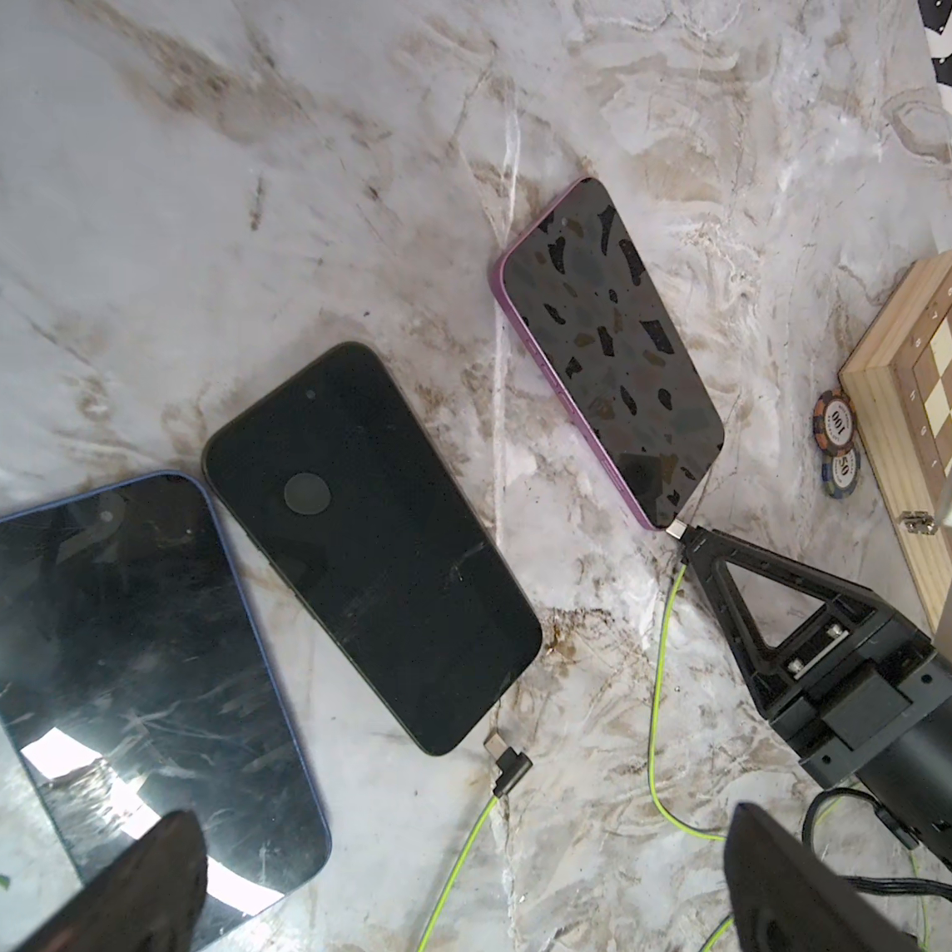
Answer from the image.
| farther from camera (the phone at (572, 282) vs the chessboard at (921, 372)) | the chessboard |
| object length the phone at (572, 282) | 5.6 inches |
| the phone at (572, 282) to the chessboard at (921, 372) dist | 10.2 inches |
